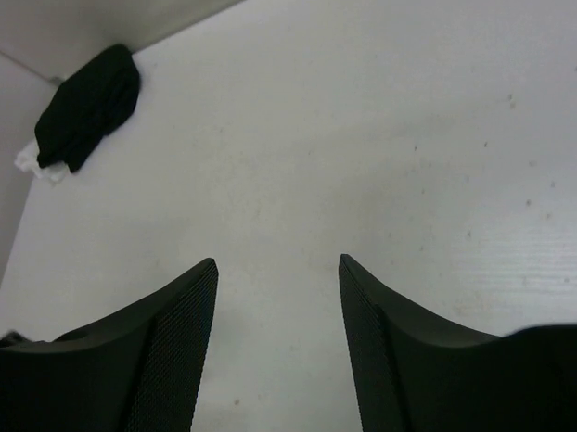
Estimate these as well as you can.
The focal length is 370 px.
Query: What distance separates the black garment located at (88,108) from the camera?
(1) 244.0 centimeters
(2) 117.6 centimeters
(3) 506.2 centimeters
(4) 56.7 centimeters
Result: 4
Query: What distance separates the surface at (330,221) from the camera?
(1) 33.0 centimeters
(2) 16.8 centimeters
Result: 1
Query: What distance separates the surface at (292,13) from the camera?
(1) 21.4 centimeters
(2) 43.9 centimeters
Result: 2
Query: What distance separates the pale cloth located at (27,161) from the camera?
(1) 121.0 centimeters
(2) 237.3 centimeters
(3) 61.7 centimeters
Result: 3
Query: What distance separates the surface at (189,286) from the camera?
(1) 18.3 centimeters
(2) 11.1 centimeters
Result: 2
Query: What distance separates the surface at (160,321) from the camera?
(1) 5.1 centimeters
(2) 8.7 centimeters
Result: 2
